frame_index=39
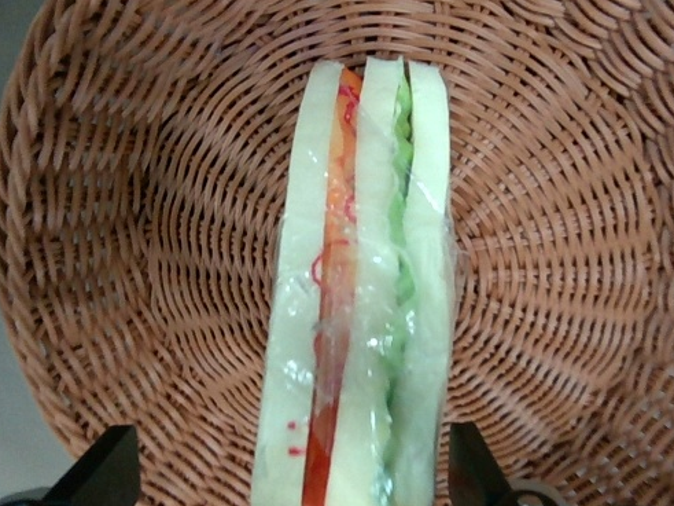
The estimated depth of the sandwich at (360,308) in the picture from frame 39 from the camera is 0.15 m.
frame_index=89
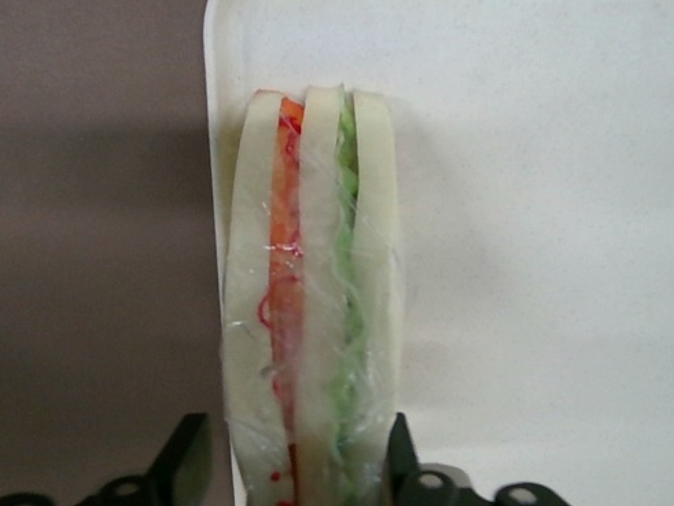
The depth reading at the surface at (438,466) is 0.22 m.
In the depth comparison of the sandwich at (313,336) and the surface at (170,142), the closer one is the sandwich at (313,336).
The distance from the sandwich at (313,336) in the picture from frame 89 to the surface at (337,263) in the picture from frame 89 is 0.02 m.
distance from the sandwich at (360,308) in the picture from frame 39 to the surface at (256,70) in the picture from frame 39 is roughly 0.11 m
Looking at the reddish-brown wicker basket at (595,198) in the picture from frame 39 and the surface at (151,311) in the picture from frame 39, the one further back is the surface at (151,311) in the picture from frame 39.
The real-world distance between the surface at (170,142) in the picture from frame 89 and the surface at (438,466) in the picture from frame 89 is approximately 0.17 m.
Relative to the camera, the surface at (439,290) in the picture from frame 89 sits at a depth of 0.21 m.
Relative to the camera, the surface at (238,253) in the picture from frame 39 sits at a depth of 0.23 m.
